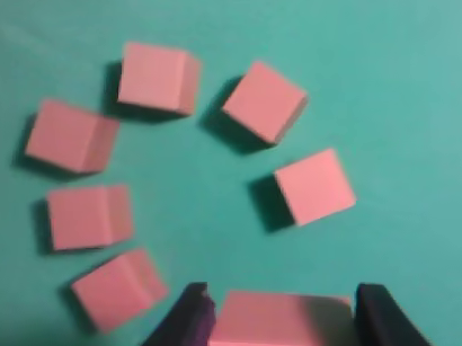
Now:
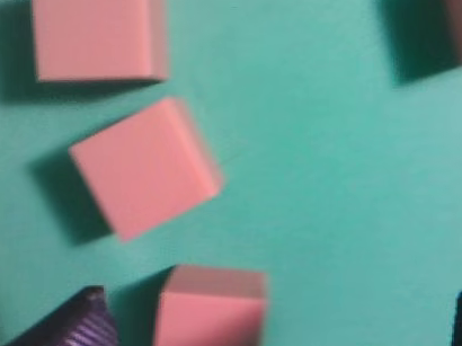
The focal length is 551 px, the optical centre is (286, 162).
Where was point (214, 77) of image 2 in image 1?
[156, 235]
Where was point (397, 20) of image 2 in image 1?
[258, 197]
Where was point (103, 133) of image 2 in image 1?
[85, 278]
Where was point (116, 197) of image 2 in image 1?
[92, 312]
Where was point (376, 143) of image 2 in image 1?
[253, 269]
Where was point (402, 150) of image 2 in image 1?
[269, 273]
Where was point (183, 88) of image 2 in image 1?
[138, 242]
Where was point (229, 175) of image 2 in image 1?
[167, 292]
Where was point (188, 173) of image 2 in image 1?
[129, 297]
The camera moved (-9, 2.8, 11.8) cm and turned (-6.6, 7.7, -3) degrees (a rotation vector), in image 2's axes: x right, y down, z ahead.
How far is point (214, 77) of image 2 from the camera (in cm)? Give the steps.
In image 1: (156, 235)
Lens distortion: small
With the camera's turn undone = (156, 235) rotated by (6.6, -7.7, 3) degrees = (74, 164)
Parallax in x = 74 - 214 = -140 px
Pixels from centre = 74 - 286 = -212 px
Depth = (focal length * move right - pixels from centre * move ahead) / parallax = (551 * (-9) - (-212) * 11.8) / (-140) = (-4959 - (-2501.6)) / (-140) = -2457.4 / (-140) = 17.6 cm
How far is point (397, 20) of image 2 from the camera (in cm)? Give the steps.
In image 1: (258, 197)
Lens distortion: small
With the camera's turn undone = (258, 197) rotated by (6.6, -7.7, 3) degrees = (183, 130)
Parallax in x = 183 - 397 = -214 px
Pixels from centre = 183 - 286 = -103 px
Depth = (focal length * move right - pixels from centre * move ahead) / parallax = (551 * (-9) - (-103) * 11.8) / (-214) = (-4959 - (-1215.4)) / (-214) = -3743.6 / (-214) = 17.5 cm
